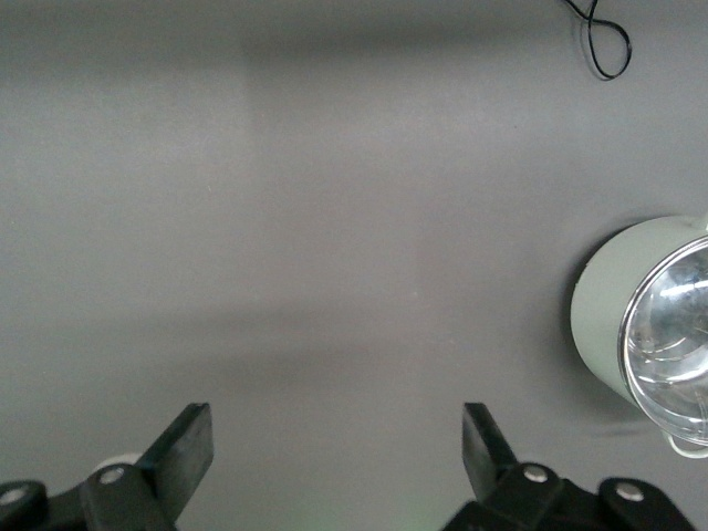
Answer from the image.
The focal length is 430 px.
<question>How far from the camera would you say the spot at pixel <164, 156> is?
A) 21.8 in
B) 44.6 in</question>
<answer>A</answer>
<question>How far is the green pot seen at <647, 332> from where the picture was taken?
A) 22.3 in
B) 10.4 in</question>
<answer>A</answer>
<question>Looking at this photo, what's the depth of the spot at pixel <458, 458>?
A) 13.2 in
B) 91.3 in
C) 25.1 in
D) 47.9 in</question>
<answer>C</answer>
